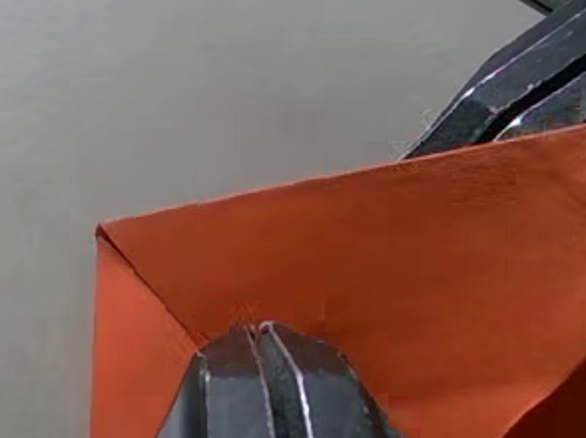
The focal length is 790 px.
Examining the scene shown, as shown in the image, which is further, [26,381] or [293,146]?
[293,146]

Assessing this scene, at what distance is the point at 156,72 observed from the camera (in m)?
0.184

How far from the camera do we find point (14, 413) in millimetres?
113

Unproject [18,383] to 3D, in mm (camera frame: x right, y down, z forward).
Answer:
(-42, 25, 117)

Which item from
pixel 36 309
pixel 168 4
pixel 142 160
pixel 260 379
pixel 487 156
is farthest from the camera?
pixel 168 4

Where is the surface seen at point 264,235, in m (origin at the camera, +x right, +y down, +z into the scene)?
(-0.004, 0.002, 0.112)

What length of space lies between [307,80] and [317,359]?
0.409 ft

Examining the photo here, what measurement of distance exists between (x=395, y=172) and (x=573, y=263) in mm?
25

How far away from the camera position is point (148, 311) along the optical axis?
0.376 feet

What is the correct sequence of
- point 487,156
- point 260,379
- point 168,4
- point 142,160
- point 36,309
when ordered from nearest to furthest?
1. point 260,379
2. point 487,156
3. point 36,309
4. point 142,160
5. point 168,4

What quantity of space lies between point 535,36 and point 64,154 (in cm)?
8.8

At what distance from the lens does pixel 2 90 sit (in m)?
0.164

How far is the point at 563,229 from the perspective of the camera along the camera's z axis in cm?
9.8

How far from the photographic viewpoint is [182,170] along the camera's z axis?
0.164 m

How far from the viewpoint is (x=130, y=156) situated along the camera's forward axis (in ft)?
0.531

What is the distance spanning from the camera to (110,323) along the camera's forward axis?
116 mm

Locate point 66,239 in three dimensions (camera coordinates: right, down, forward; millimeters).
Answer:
(-41, 4, 140)

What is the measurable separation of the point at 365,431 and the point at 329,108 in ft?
0.430

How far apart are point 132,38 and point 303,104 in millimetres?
44

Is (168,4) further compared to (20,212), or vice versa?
(168,4)

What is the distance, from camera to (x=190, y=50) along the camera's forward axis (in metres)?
0.194

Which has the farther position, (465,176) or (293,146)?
(293,146)

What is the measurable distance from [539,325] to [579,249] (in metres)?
0.010
